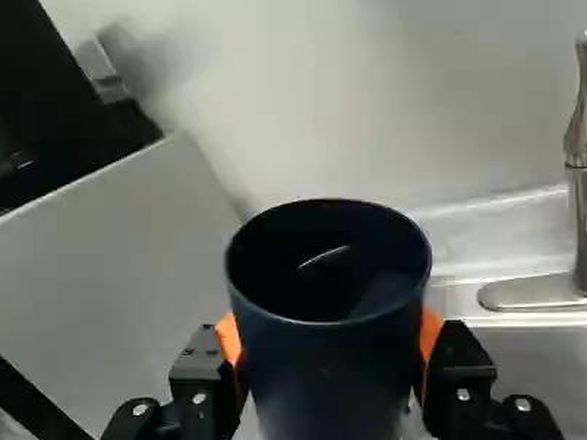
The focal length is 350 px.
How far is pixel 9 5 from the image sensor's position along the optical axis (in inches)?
16.73

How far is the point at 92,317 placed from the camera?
39.5 cm

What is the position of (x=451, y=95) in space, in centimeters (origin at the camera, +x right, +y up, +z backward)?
(19.7, 15.4, -42.8)

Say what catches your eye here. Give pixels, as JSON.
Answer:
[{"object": "dark blue cup", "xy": [328, 398]}]

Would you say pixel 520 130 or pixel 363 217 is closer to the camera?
pixel 363 217

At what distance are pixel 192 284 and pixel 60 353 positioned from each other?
0.570ft

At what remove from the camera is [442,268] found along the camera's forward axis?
0.507m

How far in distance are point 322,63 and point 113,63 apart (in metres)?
0.386

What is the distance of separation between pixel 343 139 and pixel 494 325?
0.323 meters

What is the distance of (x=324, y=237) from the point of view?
157 millimetres

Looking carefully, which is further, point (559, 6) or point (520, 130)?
point (520, 130)

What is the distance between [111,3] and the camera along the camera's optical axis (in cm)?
58.9

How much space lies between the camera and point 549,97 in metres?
0.382

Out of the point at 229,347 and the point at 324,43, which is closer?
the point at 229,347

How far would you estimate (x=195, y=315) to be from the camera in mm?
502

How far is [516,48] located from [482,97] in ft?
0.190

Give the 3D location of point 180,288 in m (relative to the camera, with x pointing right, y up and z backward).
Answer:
(-0.152, -0.095, -0.490)

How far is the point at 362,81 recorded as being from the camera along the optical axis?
470 millimetres
